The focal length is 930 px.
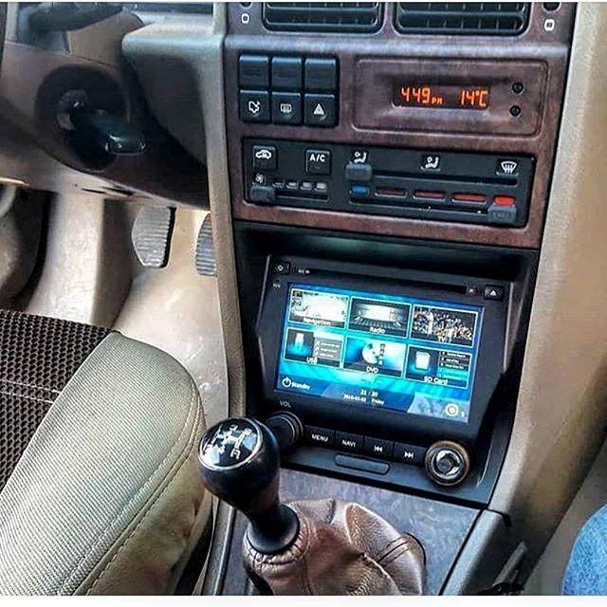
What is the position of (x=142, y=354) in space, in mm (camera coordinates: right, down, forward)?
(-151, 48, 874)

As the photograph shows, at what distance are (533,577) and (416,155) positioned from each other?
640 millimetres

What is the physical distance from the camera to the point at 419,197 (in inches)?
35.0

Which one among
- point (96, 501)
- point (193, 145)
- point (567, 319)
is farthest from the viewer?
point (193, 145)

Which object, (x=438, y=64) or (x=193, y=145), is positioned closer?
(x=438, y=64)

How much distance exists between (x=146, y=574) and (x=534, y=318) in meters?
0.43

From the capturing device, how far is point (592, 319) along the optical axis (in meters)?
0.90

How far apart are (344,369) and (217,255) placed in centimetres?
19

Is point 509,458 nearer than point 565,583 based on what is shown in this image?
No

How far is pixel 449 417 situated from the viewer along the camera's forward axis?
0.96 metres

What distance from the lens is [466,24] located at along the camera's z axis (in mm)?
809

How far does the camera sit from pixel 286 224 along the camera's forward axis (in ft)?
3.16

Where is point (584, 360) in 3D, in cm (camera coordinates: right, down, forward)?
(28, 6, 92)

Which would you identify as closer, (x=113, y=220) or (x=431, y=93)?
(x=431, y=93)

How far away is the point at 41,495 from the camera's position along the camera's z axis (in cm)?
74

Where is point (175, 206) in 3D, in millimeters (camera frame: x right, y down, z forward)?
(-186, -142, 1352)

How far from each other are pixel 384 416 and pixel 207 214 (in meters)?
0.60

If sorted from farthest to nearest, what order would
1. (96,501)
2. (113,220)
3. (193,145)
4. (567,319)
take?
(113,220)
(193,145)
(567,319)
(96,501)

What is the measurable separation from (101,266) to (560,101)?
3.13 ft

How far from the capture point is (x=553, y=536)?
1200 millimetres

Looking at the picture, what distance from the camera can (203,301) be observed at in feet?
4.94

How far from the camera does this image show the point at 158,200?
1263 millimetres

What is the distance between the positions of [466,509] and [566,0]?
50 cm
